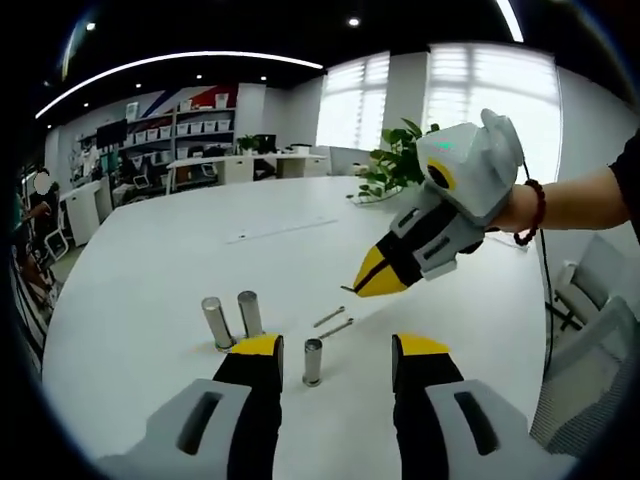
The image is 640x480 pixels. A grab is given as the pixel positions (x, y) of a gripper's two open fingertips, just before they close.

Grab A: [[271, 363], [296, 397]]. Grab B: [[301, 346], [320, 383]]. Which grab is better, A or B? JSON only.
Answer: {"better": "B", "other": "misses"}

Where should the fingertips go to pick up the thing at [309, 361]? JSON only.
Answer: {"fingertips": [[291, 361], [333, 365]]}

